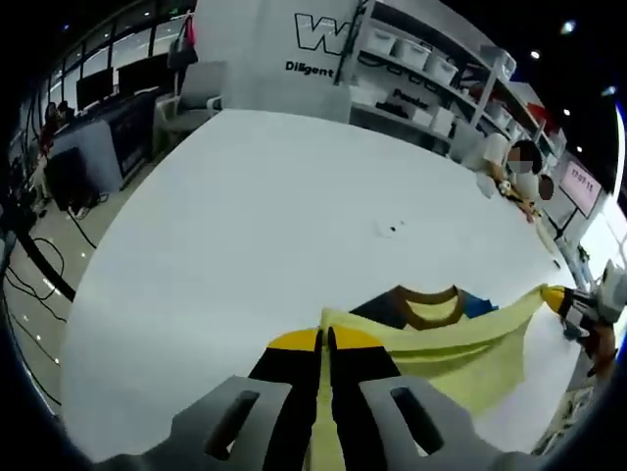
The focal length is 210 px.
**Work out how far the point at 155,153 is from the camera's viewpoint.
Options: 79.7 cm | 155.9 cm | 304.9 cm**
155.9 cm

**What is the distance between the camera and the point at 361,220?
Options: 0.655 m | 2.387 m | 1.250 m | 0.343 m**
0.343 m

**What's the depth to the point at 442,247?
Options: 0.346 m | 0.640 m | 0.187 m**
0.346 m

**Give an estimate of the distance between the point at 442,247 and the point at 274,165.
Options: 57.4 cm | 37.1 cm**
37.1 cm

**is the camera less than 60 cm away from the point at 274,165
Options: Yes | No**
Yes

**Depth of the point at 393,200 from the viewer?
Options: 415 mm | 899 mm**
415 mm

